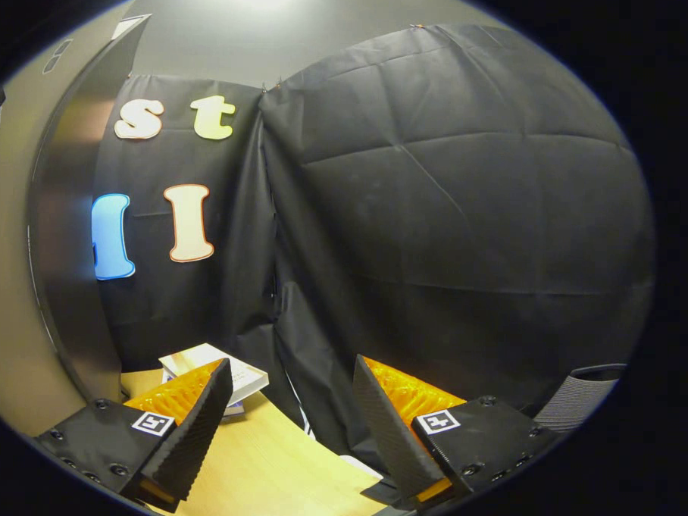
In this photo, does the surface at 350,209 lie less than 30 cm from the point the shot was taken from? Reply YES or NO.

NO

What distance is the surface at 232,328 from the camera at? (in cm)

79.4

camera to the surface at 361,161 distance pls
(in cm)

58.6

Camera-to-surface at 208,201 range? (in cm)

71.9

